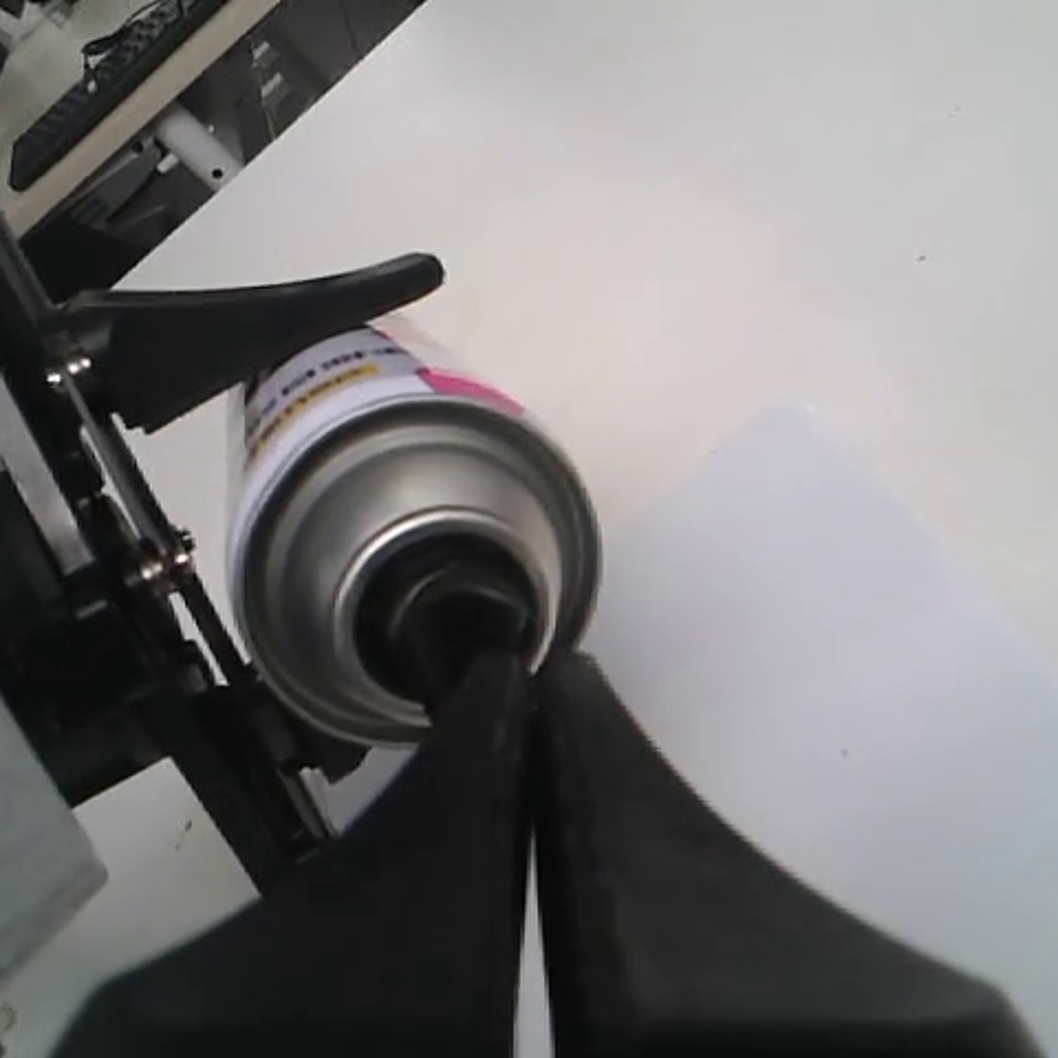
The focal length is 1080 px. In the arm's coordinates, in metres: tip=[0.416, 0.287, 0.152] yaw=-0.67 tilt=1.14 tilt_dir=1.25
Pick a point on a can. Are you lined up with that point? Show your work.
Can: at (384, 461)
Spot straight below the gripper: (987, 1052)
Error right in the picture ≈ -0.028 m
Error up in the picture ≈ 0.059 m
Picture right, in the arm's axes = (cos(yaw), sin(yaw)) = (cos(-0.67), sin(-0.67)) = (0.784, -0.621)
Picture up, in the arm's axes = (-sin(yaw), cos(yaw)) = (0.621, 0.784)
Move = error right · picture right + error up · picture up = -0.028 · (0.784, -0.621) + 0.059 · (0.621, 0.784) = (0.015, 0.064) m
Goal = tip + move = (0.416, 0.287) + (0.015, 0.064) = (0.431, 0.351) m
Distance to move = √(0.015² + 0.064²) = 0.066 m
Lined up (within 0.02 m)? 0.066 ≥ 0.02, so no
